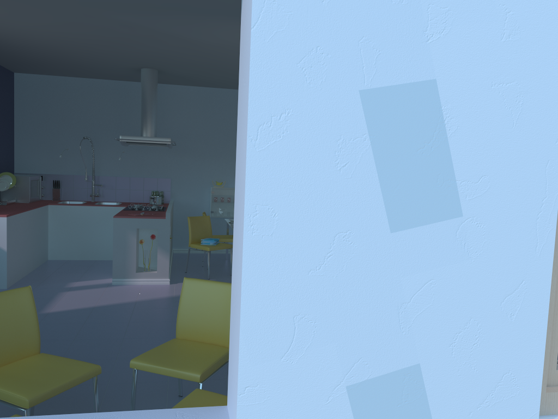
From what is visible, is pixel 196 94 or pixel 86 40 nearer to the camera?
pixel 86 40

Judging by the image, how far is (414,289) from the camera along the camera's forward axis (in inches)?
43.6

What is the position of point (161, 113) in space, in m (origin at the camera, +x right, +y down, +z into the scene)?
(-1.74, -1.41, 7.11)

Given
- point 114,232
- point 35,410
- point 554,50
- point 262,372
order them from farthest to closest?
point 114,232
point 35,410
point 554,50
point 262,372

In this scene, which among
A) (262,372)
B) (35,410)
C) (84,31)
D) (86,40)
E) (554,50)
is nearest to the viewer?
(262,372)

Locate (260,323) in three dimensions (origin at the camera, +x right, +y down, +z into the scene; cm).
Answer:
(-4, 25, 104)

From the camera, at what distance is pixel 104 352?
3.39 meters

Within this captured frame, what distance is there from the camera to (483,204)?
44.2 inches

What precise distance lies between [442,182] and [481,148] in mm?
124

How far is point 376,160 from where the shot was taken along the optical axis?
1063 mm

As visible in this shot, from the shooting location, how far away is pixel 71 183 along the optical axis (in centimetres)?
694

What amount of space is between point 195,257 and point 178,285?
65.0 inches

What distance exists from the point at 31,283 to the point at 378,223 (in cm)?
506

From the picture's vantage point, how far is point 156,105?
607 centimetres

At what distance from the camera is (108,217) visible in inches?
257

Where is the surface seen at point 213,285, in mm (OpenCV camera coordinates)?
(-363, 417, 2668)

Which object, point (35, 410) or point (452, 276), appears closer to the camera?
point (452, 276)

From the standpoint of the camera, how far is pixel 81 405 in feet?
8.65

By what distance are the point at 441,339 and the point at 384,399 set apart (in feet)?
0.63

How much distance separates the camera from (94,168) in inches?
270

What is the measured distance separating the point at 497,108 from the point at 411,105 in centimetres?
21

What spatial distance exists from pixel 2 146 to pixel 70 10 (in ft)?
10.8

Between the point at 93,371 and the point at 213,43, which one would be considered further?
the point at 213,43
